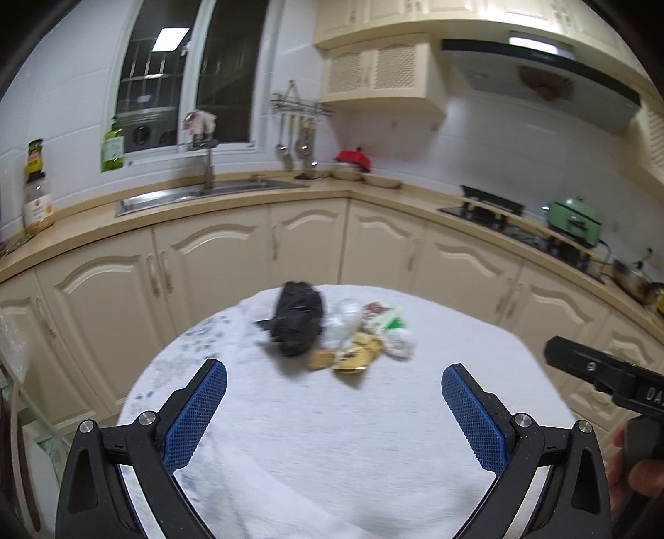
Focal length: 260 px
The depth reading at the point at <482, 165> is 126.3 centimeters.
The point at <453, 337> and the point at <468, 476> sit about 22.6 centimeters from each other.
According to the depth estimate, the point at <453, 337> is 37.1 centimeters from the camera.
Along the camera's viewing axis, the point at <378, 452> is 20.4 centimeters out.
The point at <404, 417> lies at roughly 24.0 centimeters from the camera.
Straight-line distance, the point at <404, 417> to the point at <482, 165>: 154.3 centimeters.
